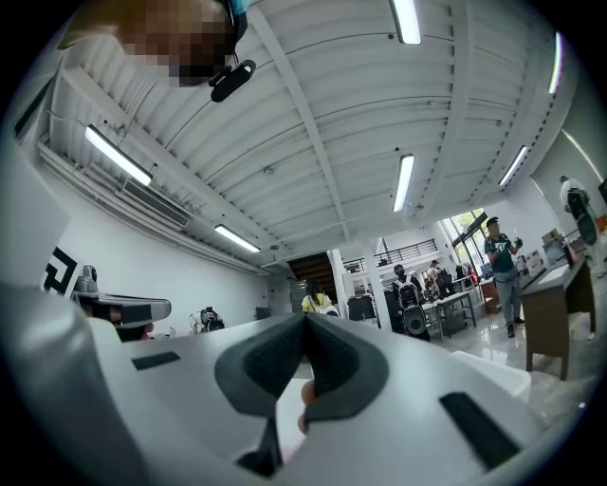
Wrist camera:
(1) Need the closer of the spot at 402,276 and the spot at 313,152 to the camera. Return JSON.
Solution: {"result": "spot at 313,152"}
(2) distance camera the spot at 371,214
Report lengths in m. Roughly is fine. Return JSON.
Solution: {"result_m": 2.8}
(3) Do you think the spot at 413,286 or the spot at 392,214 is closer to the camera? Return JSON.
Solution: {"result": "spot at 413,286"}
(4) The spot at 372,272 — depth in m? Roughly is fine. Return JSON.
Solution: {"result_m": 3.2}
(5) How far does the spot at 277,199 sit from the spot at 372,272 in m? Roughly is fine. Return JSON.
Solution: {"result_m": 2.6}
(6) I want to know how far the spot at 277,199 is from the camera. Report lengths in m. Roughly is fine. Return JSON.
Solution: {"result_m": 2.4}
